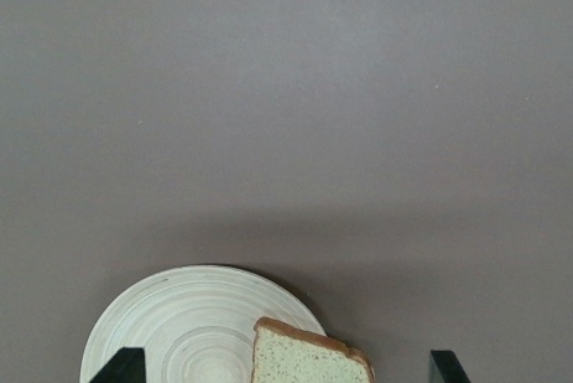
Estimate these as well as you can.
**Question:** If the robot shifts sideways to the camera's right, does it go toward or away from the plate at (193,315)?
**Answer:** away from

**Question:** Is the plate at (193,315) more or less of a hazard to an arm working on the right side of the view than to one on the left?
**Answer:** less

